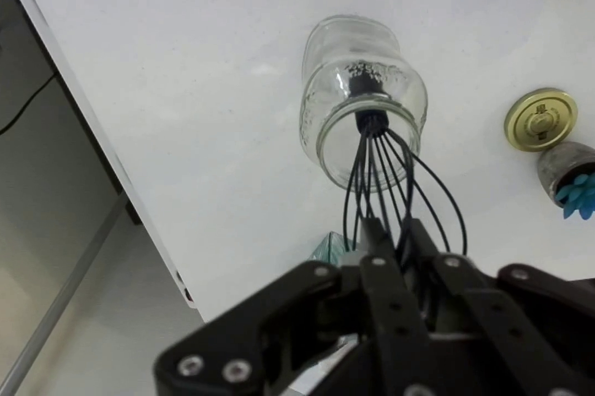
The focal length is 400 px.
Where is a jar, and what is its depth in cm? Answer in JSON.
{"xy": [317, 104], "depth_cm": 25.5}
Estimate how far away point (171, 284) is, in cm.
102.3
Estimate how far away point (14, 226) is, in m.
0.81
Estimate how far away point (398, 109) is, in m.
0.24
